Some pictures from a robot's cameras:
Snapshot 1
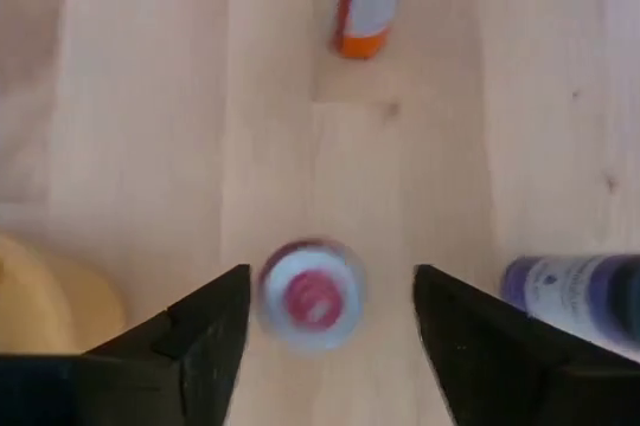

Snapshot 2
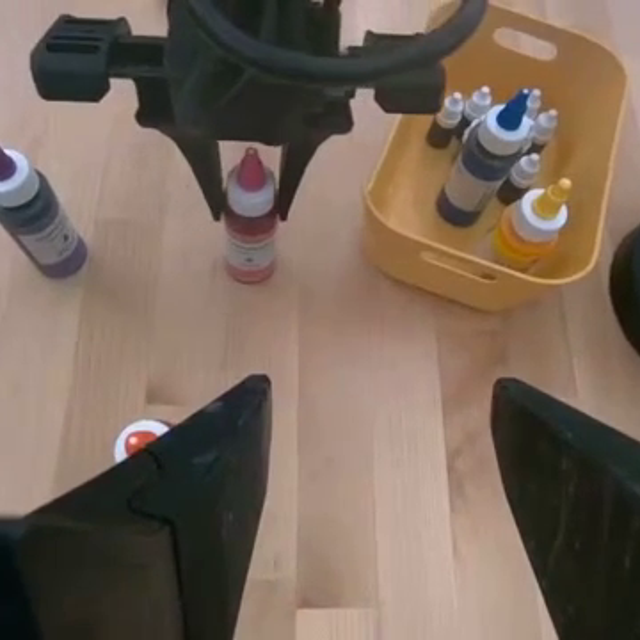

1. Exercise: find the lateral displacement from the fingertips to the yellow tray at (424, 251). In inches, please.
1.8 right
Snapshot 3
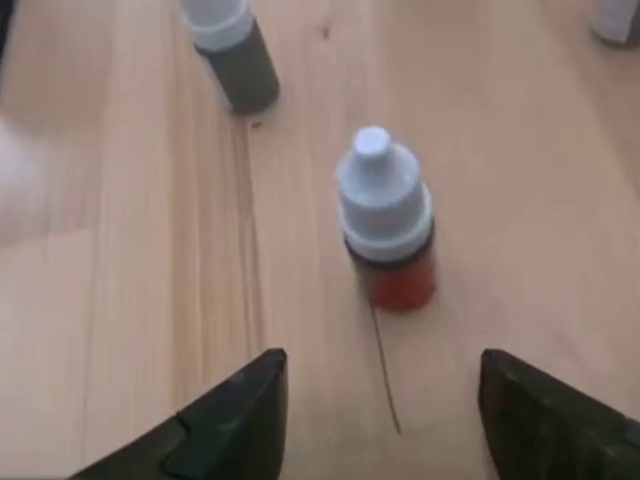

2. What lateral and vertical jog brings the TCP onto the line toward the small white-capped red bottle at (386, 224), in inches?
0.1 left / 1.4 up
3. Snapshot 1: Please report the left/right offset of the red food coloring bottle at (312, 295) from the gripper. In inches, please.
0.2 left
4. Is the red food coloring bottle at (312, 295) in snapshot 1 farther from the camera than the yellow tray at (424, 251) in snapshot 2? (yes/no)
no
